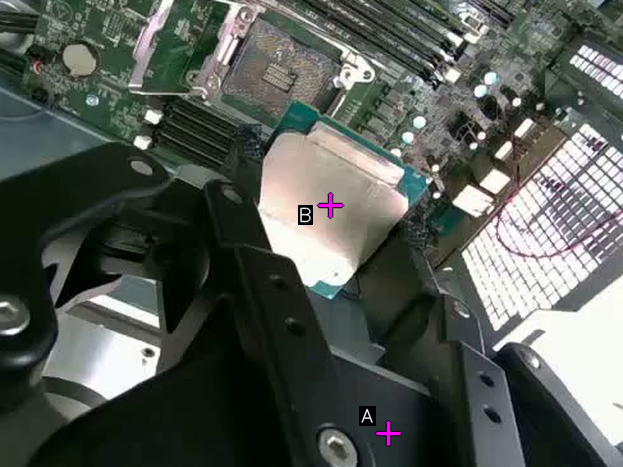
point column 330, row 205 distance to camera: 14.5 centimeters
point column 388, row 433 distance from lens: 7.7 centimeters
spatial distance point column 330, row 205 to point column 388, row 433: 7.8 centimeters
